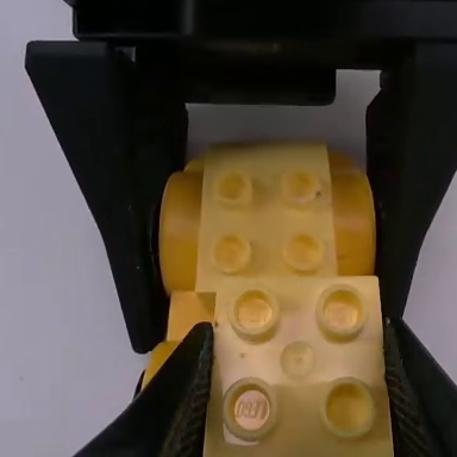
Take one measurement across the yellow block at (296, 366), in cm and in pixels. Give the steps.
Actual size ~ 3.1 cm
Endpoints: (214, 366), (383, 366)
Size in pixels = 383 - 214 = 169 px
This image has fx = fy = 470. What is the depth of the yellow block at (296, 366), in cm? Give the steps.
Depth = focal length * actual size / size in pixels = 470 * 3.1 / 169 = 8.6 cm
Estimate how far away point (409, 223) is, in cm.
11.1
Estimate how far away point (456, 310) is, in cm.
14.2
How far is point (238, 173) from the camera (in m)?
0.109
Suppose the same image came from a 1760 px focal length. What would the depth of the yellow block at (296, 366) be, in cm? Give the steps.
Depth = focal length * actual size / size in pixels = 1760 * 3.1 / 169 = 32.3 cm
